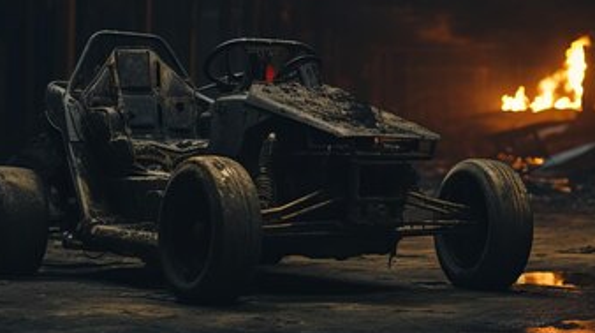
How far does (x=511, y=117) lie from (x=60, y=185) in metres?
22.8

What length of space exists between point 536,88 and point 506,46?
196 cm

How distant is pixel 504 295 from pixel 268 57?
1.97 m

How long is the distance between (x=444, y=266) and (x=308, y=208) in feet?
3.74

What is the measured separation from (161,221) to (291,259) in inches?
97.9

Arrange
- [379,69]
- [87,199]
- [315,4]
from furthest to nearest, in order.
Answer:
[379,69]
[315,4]
[87,199]

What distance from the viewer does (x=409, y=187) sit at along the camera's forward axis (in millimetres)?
6456

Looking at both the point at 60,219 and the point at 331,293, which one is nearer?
the point at 331,293

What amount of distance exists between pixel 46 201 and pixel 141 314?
7.07 feet

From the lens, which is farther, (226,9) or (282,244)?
(226,9)

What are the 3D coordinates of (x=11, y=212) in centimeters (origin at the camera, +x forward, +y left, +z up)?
(713, 179, -29)

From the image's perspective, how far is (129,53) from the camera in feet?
25.1

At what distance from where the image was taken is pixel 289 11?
3007 centimetres

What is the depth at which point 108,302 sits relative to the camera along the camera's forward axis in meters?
5.92

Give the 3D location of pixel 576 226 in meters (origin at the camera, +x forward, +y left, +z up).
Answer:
(11.59, -2.83, -0.60)

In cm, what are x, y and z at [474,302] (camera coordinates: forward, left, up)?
(595, -92, -70)

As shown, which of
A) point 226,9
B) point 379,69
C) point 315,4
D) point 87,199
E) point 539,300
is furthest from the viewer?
point 379,69

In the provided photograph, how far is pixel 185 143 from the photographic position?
7371 mm

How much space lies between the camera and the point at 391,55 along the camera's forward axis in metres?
43.0

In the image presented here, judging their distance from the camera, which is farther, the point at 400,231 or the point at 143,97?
the point at 143,97

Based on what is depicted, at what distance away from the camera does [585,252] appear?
28.9ft

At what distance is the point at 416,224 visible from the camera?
20.9ft

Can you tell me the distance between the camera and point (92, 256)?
8.64m
